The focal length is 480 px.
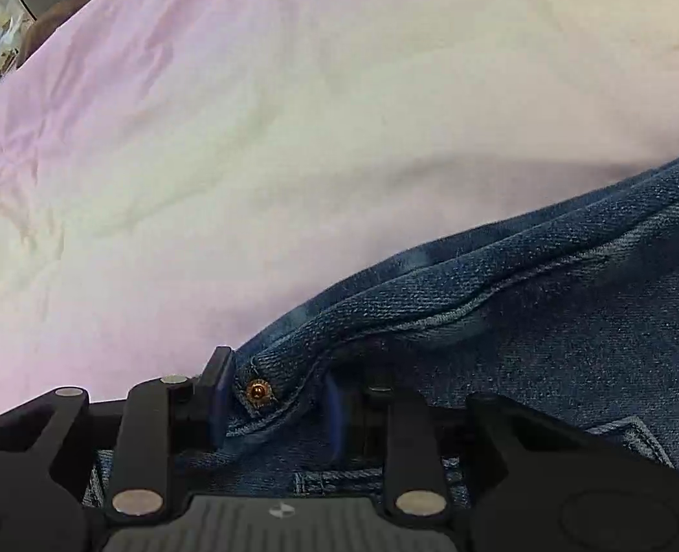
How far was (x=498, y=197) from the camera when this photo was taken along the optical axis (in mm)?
236

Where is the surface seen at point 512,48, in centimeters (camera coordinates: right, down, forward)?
(11.2, -13.9, 26.2)

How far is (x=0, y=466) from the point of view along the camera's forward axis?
57mm

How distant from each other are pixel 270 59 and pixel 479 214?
20.4cm

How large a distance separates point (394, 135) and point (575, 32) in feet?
0.465

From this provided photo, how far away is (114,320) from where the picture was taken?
11.32 inches

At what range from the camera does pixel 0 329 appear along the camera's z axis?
1.080ft

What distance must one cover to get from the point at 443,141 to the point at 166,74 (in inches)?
10.34

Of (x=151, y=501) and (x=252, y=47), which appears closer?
(x=151, y=501)

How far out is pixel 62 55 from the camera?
44.9cm

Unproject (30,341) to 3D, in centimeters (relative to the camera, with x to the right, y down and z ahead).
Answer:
(-23.6, 5.5, 31.0)

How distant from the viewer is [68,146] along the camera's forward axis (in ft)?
1.307

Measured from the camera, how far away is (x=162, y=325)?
0.274 m

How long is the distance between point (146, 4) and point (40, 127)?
0.599 feet

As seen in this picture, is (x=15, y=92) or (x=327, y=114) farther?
(x=15, y=92)

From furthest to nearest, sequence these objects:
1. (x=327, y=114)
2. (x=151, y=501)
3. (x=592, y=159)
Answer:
(x=327, y=114) > (x=592, y=159) > (x=151, y=501)

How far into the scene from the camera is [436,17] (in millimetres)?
291

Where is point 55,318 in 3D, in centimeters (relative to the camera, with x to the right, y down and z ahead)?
(-21.0, 3.5, 30.9)

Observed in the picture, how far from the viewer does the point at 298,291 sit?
10.04 inches

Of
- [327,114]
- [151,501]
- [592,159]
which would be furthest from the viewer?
[327,114]

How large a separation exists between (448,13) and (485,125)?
0.333 ft

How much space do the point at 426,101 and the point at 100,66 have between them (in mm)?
359

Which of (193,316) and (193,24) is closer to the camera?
(193,316)
